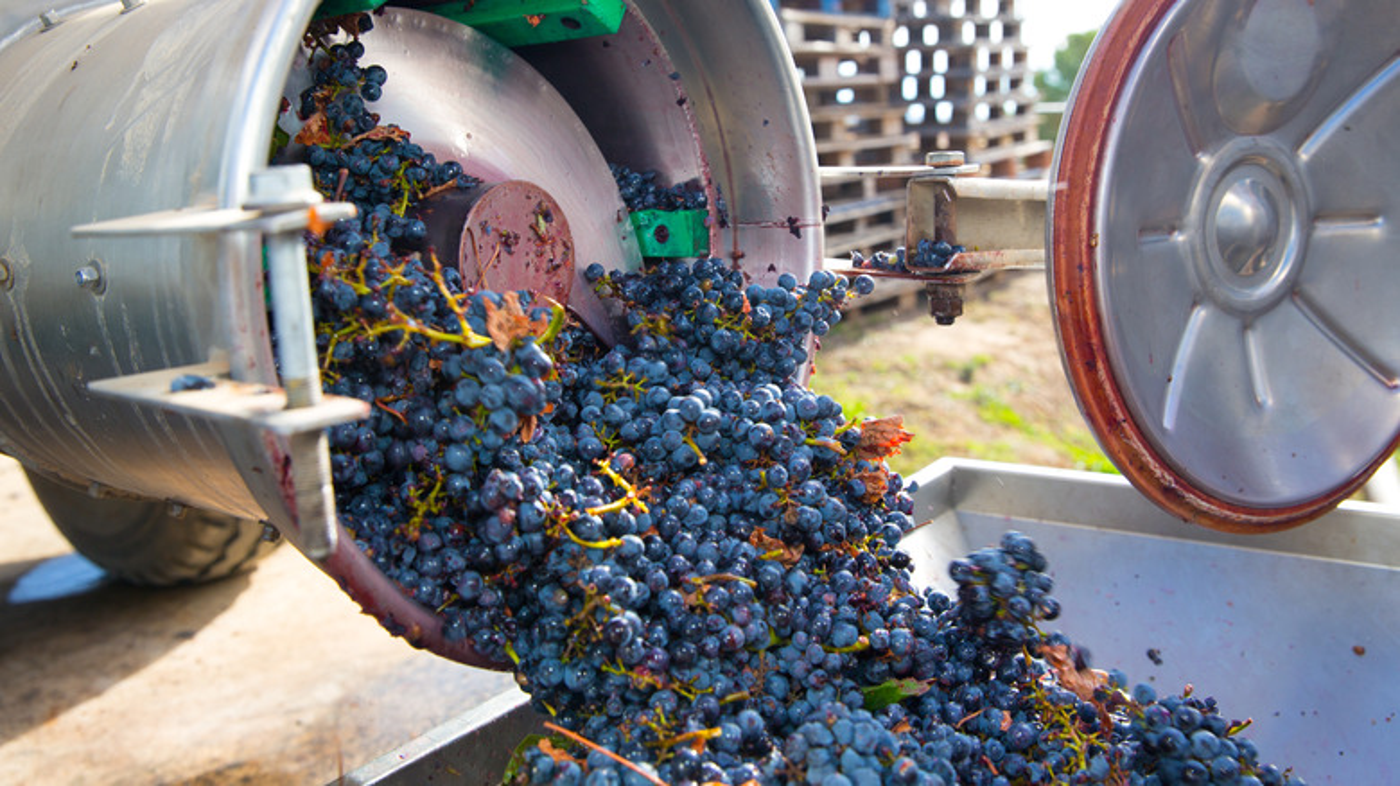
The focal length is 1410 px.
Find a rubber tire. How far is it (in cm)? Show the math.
Pixel: (151, 535)
Opposite edges: (40, 503), (270, 551)
Size in the image = √((270 - 40)² + (551 - 503)²) = 235 px
Real size ≈ 25.6 cm
Depth = focal length × real size / size in the image = 1410 × 25.6 / 235 = 153.6 cm
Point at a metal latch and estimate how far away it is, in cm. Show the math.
Pixel: (291, 327)
Opposite edges: (252, 176), (306, 553)
Size in the image = √((306 - 252)² + (553 - 176)²) = 381 px
Real size ≈ 22.8 cm
Depth = focal length × real size / size in the image = 1410 × 22.8 / 381 = 84.4 cm
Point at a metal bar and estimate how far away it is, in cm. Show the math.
Pixel: (894, 171)
Opposite edges: (817, 173), (980, 169)
Size in the image = √((980 - 817)² + (173 - 169)²) = 163 px
Real size ≈ 15.0 cm
Depth = focal length × real size / size in the image = 1410 × 15.0 / 163 = 129.8 cm
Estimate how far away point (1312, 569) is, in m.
1.203
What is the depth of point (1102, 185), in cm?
105.4
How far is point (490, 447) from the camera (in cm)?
96.1
